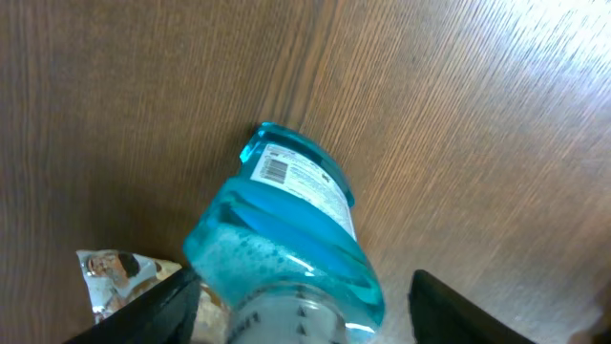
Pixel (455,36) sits 7 in from the camera.
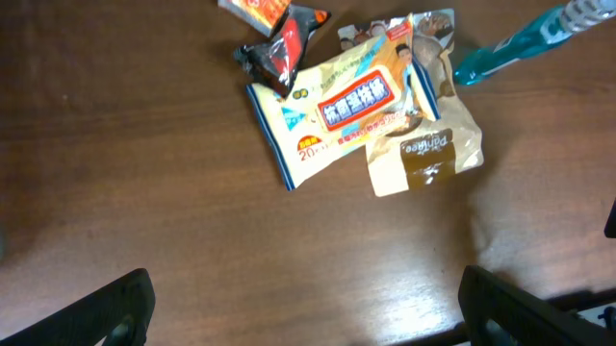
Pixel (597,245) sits 19 in from the camera.
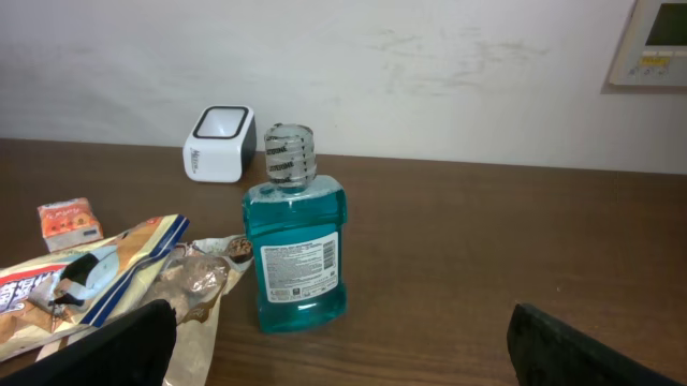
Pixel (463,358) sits 11 in from the camera.
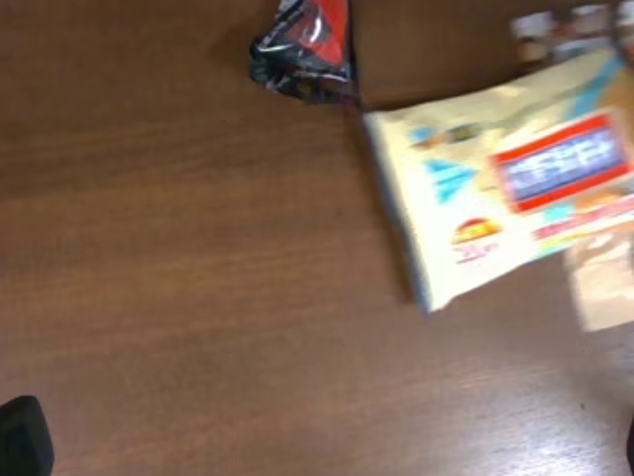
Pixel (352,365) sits 15 in from the camera.
